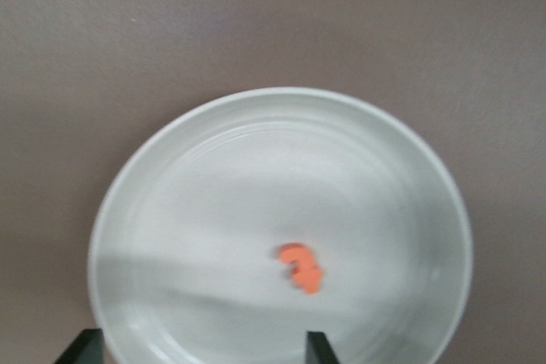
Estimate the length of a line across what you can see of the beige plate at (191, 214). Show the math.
Real size ≈ 19.7 cm
Edges: (98, 325), (459, 193)
Apparent size = √((459 - 98)² + (325 - 193)²) = 384 px
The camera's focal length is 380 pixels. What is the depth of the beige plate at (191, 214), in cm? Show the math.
Depth = focal length × real size / apparent size = 380 × 19.7 / 384 = 19.5 cm
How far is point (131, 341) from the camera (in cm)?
21.6
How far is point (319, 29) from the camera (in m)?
0.192
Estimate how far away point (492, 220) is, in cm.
21.5
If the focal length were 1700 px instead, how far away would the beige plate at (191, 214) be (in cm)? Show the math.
Depth = focal length × real size / apparent size = 1700 × 19.7 / 384 = 87.2 cm
